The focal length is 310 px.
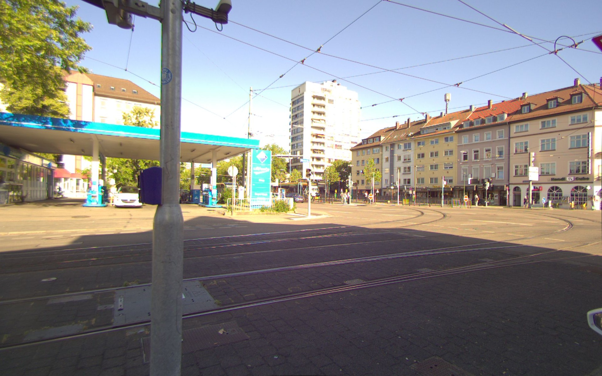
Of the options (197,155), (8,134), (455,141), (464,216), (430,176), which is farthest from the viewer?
(430,176)

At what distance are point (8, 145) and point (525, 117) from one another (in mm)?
66485

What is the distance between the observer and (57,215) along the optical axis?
1464 cm

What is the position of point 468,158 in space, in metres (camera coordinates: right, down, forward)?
(32.73, -6.02, 61.05)

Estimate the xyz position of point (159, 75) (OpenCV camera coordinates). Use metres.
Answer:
(-0.77, -0.59, 1.66)

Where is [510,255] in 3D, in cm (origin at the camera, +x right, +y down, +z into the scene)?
(459, 140, 683)

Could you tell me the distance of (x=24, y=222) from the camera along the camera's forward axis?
491 inches

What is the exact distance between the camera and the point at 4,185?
1940cm

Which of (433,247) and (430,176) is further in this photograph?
(430,176)

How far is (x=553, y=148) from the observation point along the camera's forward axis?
48992 millimetres

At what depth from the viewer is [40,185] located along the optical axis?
31.9m

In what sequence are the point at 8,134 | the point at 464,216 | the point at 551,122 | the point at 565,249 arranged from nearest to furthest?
the point at 565,249 → the point at 464,216 → the point at 8,134 → the point at 551,122

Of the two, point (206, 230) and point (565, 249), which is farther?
point (206, 230)

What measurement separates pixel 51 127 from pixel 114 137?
3908 millimetres

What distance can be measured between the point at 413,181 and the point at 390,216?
58872mm

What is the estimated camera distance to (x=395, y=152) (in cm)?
7740

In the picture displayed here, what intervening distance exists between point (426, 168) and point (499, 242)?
2553 inches

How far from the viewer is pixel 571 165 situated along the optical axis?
47184 millimetres

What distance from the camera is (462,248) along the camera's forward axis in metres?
7.54

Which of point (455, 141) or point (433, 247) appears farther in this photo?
point (455, 141)

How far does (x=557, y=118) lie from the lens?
4860cm

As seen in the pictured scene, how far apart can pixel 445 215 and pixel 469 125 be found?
50.2m

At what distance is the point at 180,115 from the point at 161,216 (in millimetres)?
14854
